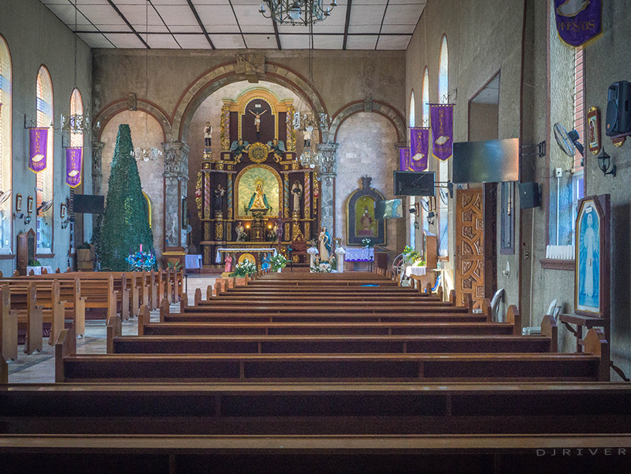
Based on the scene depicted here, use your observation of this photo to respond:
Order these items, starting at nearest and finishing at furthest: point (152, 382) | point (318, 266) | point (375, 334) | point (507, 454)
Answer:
1. point (507, 454)
2. point (152, 382)
3. point (375, 334)
4. point (318, 266)

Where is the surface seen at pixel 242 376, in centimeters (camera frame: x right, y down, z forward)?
(-40, 76, 351)

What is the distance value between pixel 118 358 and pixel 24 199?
14.4 meters

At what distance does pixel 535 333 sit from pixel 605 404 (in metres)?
4.75

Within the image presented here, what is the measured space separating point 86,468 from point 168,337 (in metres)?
2.17

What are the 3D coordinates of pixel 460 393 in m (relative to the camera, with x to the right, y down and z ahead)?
(0.61, 0.66, 2.67)

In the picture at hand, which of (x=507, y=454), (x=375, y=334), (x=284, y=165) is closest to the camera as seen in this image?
(x=507, y=454)

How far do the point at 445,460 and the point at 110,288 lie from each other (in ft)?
31.7

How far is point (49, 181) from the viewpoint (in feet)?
59.4

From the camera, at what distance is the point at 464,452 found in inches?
76.0

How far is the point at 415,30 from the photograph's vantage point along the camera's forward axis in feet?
62.7

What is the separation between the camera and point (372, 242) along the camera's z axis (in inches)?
849

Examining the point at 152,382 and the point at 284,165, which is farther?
the point at 284,165

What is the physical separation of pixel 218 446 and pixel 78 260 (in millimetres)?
18938

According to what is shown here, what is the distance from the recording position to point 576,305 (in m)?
6.28

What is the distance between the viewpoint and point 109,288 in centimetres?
1097

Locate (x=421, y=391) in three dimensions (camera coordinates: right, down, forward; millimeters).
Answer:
(440, 642, 2661)

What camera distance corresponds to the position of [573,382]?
3.14 m

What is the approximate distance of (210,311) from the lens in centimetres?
622

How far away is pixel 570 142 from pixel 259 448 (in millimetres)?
6371

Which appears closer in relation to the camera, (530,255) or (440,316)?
(440,316)

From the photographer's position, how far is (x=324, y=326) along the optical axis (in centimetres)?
494

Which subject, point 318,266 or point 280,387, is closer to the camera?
point 280,387
